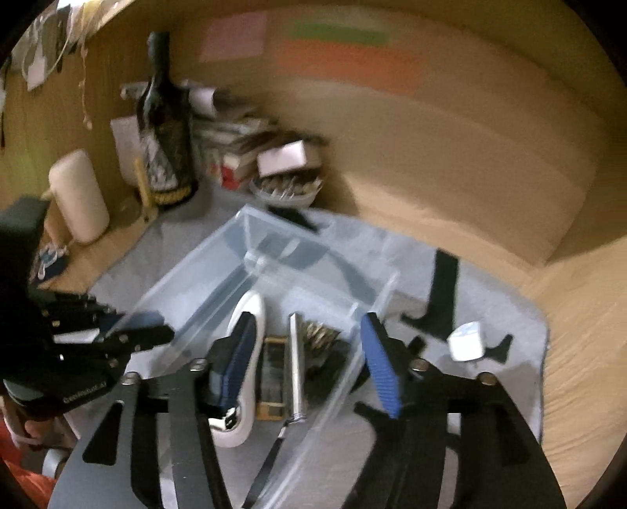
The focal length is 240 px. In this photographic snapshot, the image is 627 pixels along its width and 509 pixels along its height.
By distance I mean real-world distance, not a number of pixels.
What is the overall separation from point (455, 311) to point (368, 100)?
0.304 meters

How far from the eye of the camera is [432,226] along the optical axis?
350mm

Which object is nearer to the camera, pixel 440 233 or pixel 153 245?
pixel 153 245

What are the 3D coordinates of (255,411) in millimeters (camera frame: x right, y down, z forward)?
(-38, 111, 150)

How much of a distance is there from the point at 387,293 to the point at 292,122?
0.308 m

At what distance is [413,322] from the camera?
0.247 meters

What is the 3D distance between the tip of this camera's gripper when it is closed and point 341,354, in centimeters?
9.2

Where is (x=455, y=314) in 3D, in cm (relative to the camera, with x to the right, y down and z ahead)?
(18.6, 6.8, 25.6)

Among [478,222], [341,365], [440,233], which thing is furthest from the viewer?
[440,233]

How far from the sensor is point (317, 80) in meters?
0.284

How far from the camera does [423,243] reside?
1.091ft

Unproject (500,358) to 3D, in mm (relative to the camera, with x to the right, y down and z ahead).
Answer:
(239, 122, 210)

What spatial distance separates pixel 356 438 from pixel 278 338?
0.115m

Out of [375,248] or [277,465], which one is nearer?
[277,465]

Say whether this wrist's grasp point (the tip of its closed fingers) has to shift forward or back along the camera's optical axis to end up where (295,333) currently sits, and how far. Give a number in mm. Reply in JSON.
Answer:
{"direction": "forward", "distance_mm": 82}

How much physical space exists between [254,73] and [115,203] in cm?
35.5

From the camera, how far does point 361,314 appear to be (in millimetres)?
239

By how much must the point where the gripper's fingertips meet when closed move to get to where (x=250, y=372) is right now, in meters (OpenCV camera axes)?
(-0.046, 0.051, 0.042)

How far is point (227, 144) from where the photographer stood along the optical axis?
0.942 ft

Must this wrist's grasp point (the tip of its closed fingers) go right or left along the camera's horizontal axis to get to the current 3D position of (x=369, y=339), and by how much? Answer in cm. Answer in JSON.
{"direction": "right", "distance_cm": 2.7}

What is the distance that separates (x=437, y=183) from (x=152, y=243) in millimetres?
418

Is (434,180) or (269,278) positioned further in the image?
(434,180)

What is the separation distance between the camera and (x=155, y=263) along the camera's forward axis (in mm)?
269

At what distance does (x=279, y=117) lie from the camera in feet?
1.142

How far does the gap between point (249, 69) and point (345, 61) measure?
165 millimetres

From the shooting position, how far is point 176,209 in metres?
0.303

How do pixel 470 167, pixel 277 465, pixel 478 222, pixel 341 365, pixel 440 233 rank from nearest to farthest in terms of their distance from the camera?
pixel 277 465 → pixel 341 365 → pixel 470 167 → pixel 478 222 → pixel 440 233
